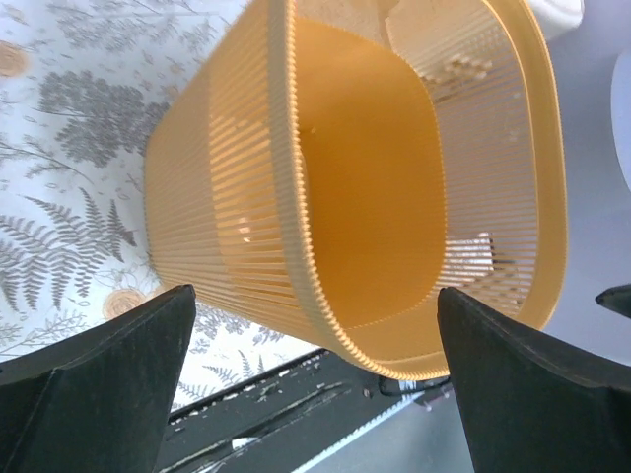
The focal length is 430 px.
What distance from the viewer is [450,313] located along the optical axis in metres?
0.14

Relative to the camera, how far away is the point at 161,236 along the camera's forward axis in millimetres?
378

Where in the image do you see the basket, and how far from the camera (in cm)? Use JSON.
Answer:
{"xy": [367, 168], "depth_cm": 45.9}

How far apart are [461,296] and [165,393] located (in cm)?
9.2

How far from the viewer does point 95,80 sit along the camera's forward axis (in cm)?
40.4

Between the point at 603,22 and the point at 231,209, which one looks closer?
the point at 231,209

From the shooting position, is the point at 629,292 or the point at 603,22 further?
the point at 603,22

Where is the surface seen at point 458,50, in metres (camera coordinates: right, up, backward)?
(0.206, 0.267, -0.604)

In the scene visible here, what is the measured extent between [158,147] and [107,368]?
315mm

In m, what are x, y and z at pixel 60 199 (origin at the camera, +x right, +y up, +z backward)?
(-0.228, 0.033, -0.381)

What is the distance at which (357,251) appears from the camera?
18.37 inches

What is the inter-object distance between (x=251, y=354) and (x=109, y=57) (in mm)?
340

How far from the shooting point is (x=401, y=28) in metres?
0.63

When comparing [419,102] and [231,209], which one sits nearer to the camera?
[231,209]

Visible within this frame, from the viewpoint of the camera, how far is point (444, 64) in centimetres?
62.7

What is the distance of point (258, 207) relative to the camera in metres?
0.21

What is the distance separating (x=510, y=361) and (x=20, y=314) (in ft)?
1.30

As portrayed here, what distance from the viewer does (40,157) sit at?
0.37 metres
